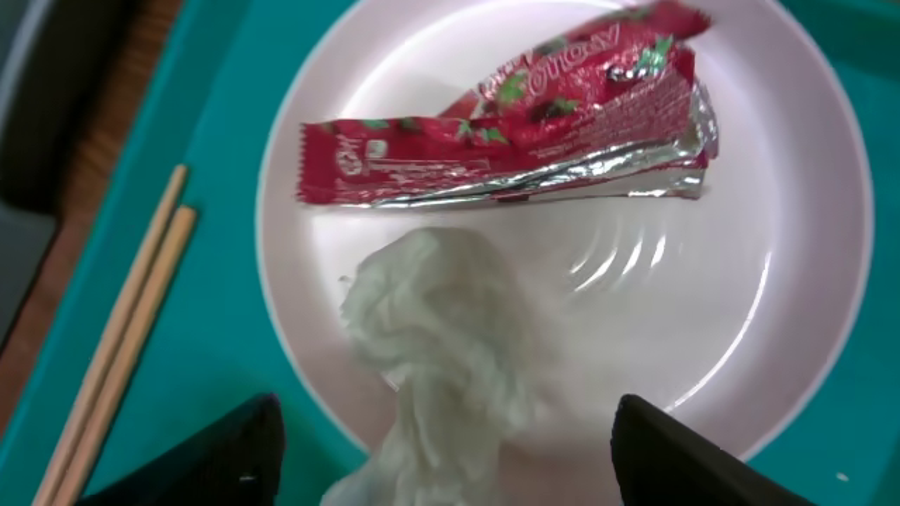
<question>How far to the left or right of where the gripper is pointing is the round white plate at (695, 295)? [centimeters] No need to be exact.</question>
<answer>right by 8cm</answer>
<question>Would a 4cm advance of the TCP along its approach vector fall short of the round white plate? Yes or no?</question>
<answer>yes</answer>
